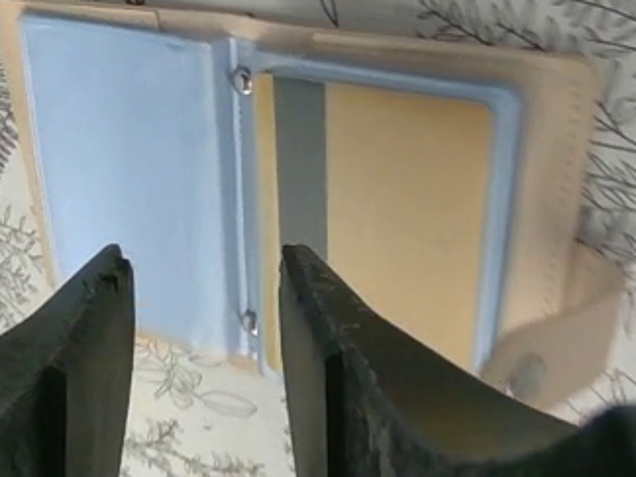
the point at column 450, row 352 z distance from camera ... 21.0 cm.
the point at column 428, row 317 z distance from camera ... 20.7 cm.
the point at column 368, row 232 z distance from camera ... 20.2 cm.
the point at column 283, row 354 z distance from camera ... 13.7 cm.
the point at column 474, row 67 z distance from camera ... 17.7 cm.
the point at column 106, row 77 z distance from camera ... 21.0 cm.
